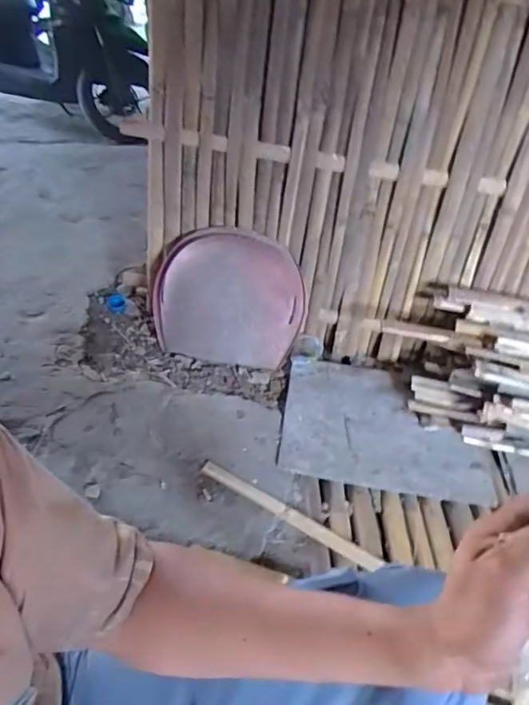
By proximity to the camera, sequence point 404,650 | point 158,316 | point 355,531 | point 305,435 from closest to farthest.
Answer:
point 404,650 < point 355,531 < point 305,435 < point 158,316

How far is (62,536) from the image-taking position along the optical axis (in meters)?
0.35

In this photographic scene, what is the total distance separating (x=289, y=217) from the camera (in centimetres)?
156.8

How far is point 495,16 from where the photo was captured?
4.286 feet

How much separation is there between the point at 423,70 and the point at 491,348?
753mm

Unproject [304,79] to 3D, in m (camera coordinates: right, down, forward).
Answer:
(0.122, -0.843, 1.628)

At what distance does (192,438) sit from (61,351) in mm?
492

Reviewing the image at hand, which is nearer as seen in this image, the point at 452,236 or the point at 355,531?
the point at 355,531

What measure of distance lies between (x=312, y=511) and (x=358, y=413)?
13.91 inches

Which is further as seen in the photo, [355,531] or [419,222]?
[419,222]

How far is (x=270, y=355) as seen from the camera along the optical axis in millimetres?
1609

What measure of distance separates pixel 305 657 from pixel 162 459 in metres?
0.98

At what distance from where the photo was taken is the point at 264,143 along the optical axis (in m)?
1.45

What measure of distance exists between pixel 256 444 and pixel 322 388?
31.0 centimetres

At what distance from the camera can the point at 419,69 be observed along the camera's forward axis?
139.6 cm

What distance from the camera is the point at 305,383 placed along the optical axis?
1608 millimetres

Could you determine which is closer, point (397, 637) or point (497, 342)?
point (397, 637)

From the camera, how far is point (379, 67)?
139.0cm

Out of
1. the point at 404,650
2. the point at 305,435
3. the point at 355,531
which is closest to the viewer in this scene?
the point at 404,650

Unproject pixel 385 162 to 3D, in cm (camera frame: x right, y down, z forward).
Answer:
(33.2, -52.0, 144.4)

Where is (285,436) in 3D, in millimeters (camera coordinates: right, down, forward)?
(58, 227, 1432)

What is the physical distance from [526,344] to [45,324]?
139.2 cm

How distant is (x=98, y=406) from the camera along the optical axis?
140.6 centimetres
